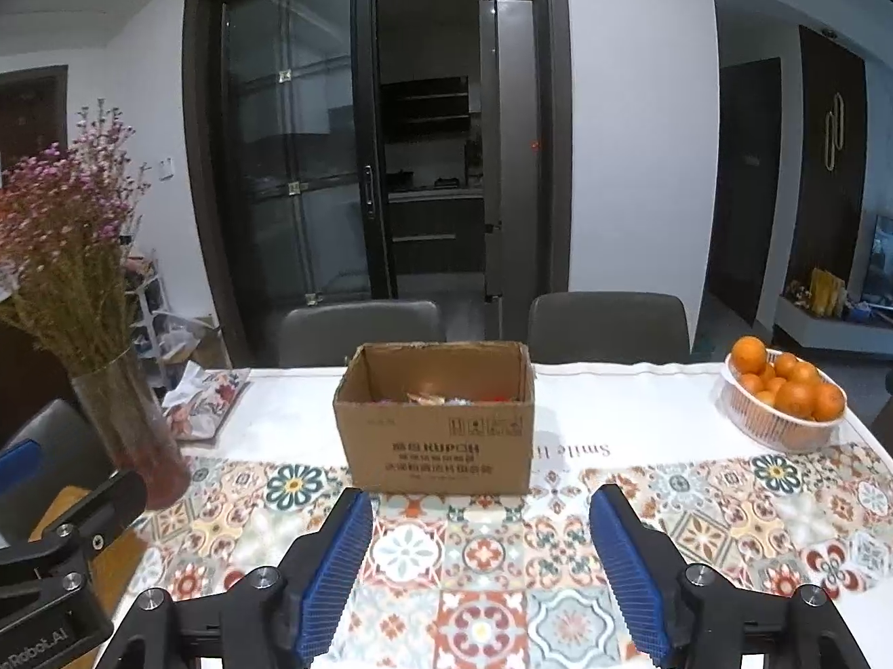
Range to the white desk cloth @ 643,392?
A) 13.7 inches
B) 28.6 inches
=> B
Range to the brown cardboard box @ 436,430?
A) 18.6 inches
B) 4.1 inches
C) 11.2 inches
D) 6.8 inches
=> A
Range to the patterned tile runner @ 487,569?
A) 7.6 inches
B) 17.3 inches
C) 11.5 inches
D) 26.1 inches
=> B
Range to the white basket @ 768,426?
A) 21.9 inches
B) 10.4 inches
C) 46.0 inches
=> A
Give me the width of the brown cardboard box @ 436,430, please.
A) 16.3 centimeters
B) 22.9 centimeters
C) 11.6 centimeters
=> B
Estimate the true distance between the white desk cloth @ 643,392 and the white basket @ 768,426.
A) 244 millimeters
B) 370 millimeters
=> A
